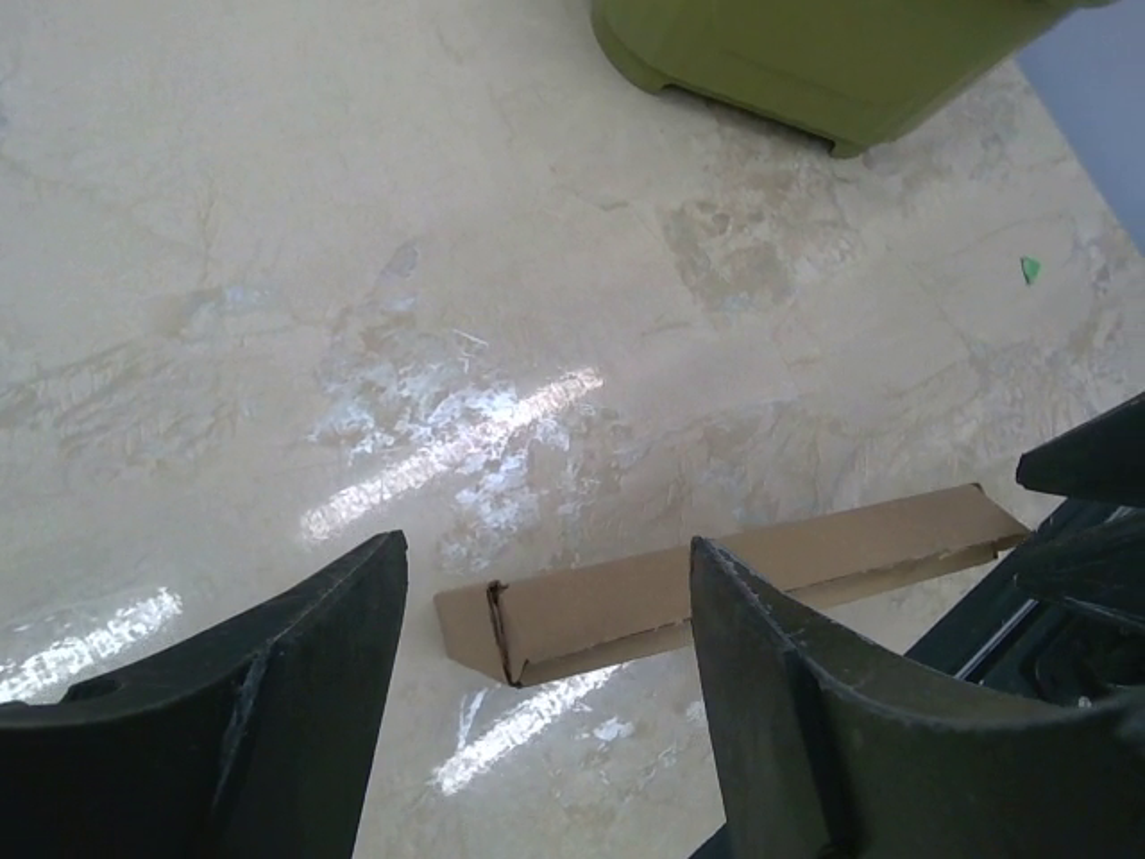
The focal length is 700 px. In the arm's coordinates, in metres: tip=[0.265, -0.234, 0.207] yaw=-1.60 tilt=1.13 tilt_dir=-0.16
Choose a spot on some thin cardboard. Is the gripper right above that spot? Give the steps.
Thin cardboard: at (559, 625)
Where the gripper would land: (451, 592)
Offset right in the image: about 0.018 m
Offset up in the image: about -0.014 m
Image right, in the arm's axes = (cos(yaw), sin(yaw)) = (cos(-1.60), sin(-1.60)) = (-0.029, -1.000)
Image up, in the arm's axes = (-sin(yaw), cos(yaw)) = (1.000, -0.029)
Move = offset right * image right + offset up * image up = 0.018 * (-0.029, -1.000) + (-0.014) * (1.000, -0.029) = (-0.015, -0.018) m
New position = tip + move = (0.265, -0.234) + (-0.015, -0.018) = (0.250, -0.252) m
Distance to move = sqrt((-0.015)^2 + (-0.018)^2) = 0.023 m
Lined up (within 0.02 m)? 0.023 >= 0.02, so no
